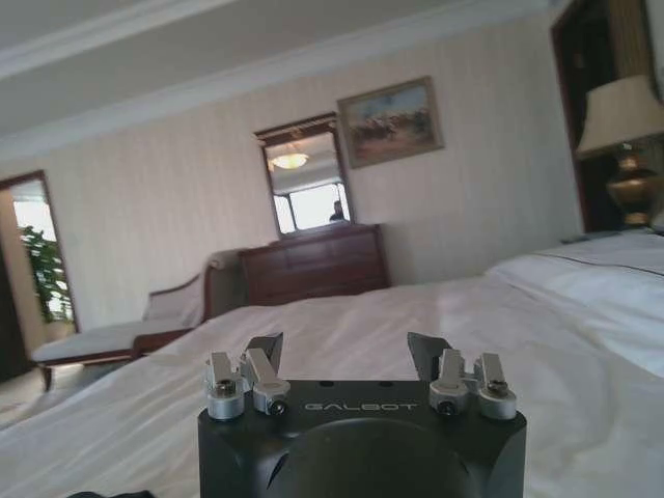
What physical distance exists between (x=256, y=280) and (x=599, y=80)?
296.1cm

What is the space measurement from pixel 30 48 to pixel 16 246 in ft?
8.336

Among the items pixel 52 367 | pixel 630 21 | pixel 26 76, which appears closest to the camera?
pixel 630 21

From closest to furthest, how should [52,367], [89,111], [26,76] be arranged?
[26,76]
[52,367]
[89,111]

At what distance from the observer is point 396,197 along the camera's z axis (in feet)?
11.408

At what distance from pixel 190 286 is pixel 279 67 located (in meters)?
2.119

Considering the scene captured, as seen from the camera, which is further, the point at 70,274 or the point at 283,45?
the point at 70,274

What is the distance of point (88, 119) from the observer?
3829 millimetres

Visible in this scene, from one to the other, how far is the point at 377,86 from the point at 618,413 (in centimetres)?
338.0

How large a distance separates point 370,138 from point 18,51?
104.93 inches

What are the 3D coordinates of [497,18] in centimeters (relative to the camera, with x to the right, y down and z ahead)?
(136.0, -187.4, 322.1)

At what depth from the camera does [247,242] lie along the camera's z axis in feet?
12.271

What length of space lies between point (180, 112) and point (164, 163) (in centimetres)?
49.5

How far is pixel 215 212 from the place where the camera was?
3781 mm

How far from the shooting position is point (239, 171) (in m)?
3.710

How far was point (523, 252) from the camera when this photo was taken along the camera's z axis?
3.301 m

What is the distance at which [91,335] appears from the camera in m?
3.535

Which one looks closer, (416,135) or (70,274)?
(416,135)

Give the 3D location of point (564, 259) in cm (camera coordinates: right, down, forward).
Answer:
(60.2, 1.9, 102.5)

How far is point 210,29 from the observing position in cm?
289.9

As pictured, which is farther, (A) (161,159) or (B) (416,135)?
(A) (161,159)

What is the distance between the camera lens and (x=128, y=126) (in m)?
3.875

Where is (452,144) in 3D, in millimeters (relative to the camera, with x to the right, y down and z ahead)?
(1040, -892, 3360)
